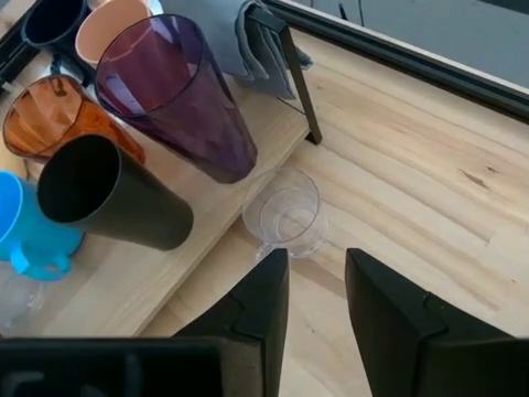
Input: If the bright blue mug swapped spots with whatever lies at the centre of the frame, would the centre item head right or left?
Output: Left
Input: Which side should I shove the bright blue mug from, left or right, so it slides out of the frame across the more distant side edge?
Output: Left
